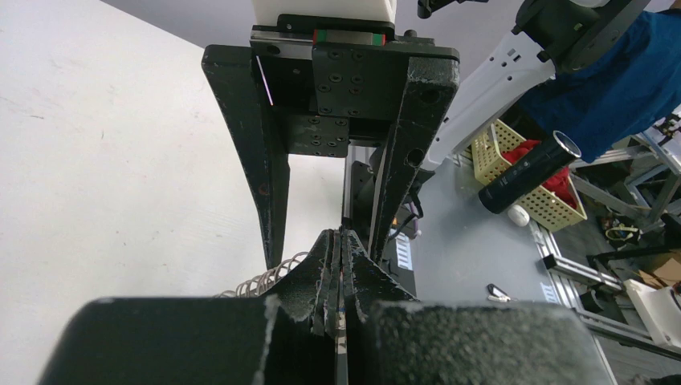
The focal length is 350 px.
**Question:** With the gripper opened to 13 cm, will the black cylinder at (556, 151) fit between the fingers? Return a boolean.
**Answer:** True

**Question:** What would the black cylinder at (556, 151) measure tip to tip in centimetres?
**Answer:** Approx. 21.5 cm

